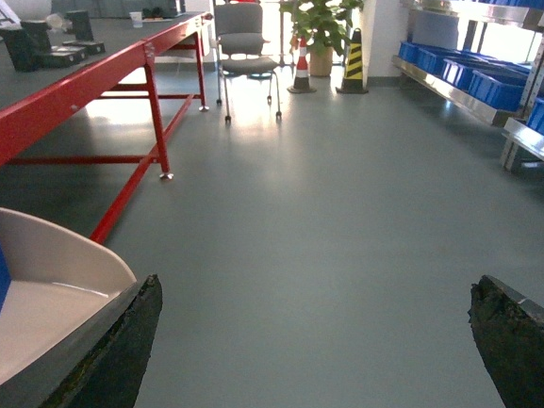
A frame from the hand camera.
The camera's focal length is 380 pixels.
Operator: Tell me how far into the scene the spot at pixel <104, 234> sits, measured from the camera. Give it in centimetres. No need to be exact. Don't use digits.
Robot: One hundred sixty-six centimetres
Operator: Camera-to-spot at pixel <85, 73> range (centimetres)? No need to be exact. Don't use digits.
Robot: One hundred twenty-nine centimetres
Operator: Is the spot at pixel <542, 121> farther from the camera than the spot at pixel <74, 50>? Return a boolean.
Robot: True
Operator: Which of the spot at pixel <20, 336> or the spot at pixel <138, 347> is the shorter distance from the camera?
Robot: The spot at pixel <138, 347>
